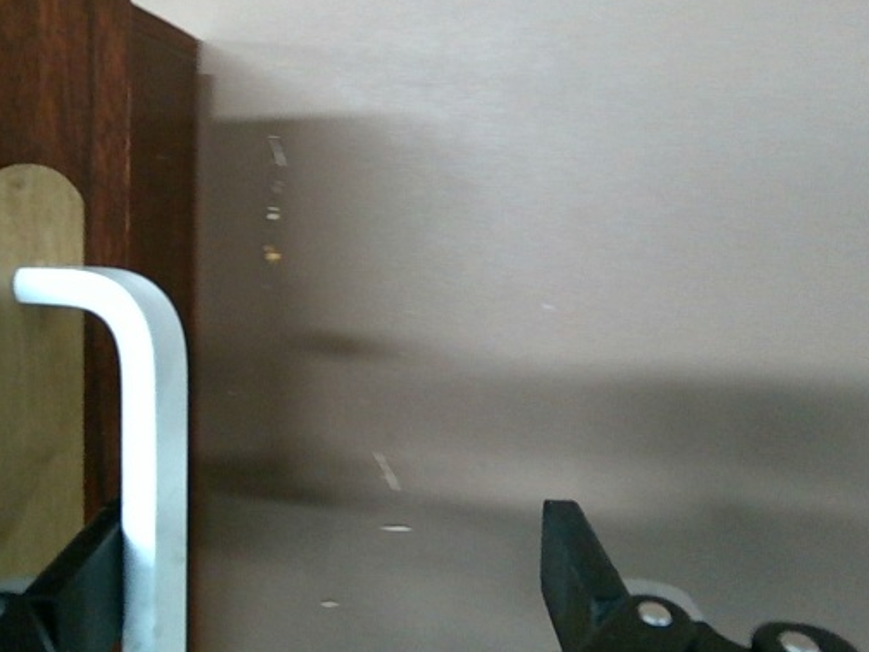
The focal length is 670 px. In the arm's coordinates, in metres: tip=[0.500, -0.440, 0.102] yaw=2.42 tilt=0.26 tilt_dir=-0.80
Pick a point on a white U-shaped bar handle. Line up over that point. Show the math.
White U-shaped bar handle: pixel (137, 311)
Spot straight below the gripper: (434, 396)
Gap right in the picture ≈ -0.031 m
Gap up in the picture ≈ 0.055 m
Picture right, in the arm's axes = (cos(yaw), sin(yaw)) = (cos(2.42), sin(2.42)) = (-0.751, 0.661)
Picture up, in the arm's axes = (-sin(yaw), cos(yaw)) = (-0.661, -0.751)
Move = gap right · picture right + gap up · picture up = -0.031 · (-0.751, 0.661) + 0.055 · (-0.661, -0.751) = (-0.013, -0.062) m
Goal = tip + move = (0.500, -0.440) + (-0.013, -0.062) = (0.487, -0.502) m
Length of the move = √((-0.013)² + (-0.062)²) = 0.063 m
Already lined up (within 0.02 m)? 0.063 ≥ 0.02, so no
